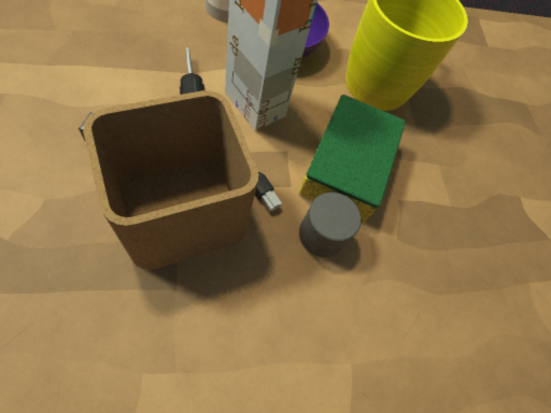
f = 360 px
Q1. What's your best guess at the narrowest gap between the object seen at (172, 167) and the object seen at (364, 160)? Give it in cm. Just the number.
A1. 6

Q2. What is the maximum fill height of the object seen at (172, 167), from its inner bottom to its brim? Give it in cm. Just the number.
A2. 8

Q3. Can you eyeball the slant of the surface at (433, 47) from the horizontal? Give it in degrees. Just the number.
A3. 90

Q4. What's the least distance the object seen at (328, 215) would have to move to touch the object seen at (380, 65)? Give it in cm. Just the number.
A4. 14

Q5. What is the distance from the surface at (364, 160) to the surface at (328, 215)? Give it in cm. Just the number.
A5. 7

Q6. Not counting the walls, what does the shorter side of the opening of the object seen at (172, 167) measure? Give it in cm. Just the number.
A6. 8

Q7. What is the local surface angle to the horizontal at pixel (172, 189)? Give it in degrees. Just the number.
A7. 0

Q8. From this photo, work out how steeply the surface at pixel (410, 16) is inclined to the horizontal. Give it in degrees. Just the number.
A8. 88

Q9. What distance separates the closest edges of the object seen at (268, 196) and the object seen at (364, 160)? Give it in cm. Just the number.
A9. 2

